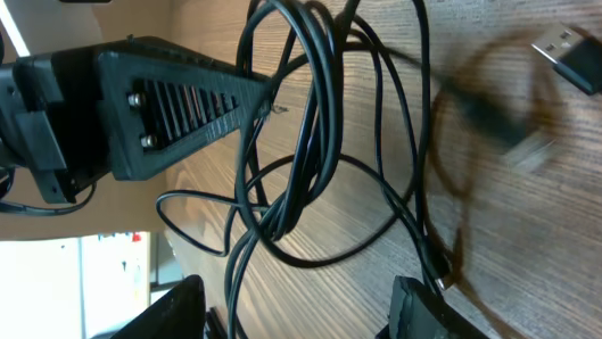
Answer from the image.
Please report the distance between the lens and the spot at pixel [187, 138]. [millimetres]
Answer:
181 mm
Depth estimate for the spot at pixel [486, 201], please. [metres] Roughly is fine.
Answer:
0.17 m
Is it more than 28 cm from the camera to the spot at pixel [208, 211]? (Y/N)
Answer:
Y
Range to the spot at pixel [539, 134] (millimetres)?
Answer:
148 mm
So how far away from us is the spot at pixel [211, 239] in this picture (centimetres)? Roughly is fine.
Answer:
56 cm
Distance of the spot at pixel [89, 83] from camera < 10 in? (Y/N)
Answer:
Y
